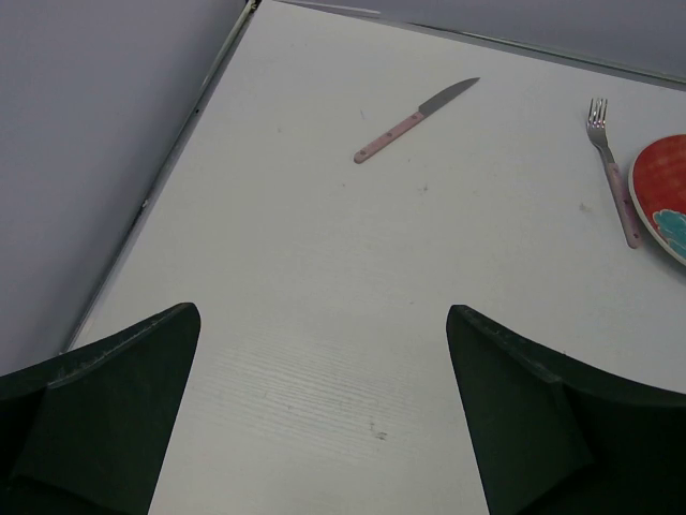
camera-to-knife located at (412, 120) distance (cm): 52.9
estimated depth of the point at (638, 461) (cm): 5.7
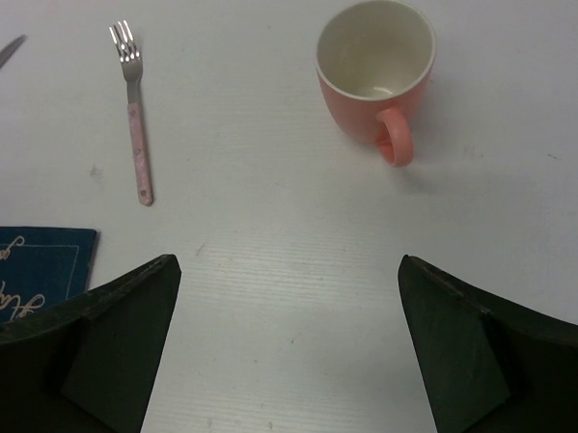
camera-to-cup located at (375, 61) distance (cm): 29.8
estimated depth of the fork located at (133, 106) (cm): 40.6
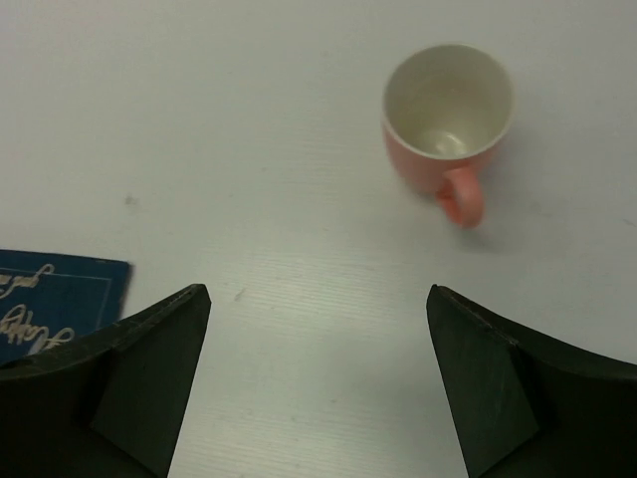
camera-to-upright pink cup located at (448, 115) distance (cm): 29.5
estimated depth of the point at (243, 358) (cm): 33.2
